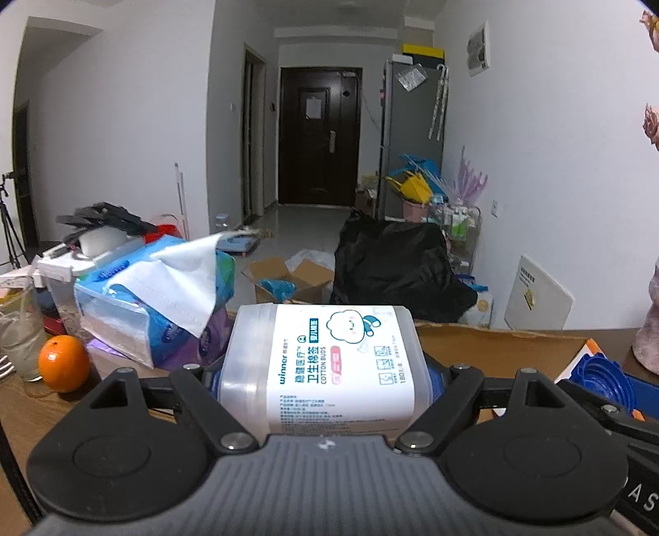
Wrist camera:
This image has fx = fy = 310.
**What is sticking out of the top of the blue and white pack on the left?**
A white tissue is sticking out of the top of the pack.

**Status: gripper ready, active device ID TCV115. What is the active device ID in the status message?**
The active device ID is TCV115.

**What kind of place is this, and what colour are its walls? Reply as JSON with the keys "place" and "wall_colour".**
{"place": "home interior", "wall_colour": "white"}

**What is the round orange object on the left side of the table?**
An orange fruit

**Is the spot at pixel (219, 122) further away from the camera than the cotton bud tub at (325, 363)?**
Yes

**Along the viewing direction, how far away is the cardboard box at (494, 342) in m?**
0.26

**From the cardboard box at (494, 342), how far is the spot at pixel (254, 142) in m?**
3.78

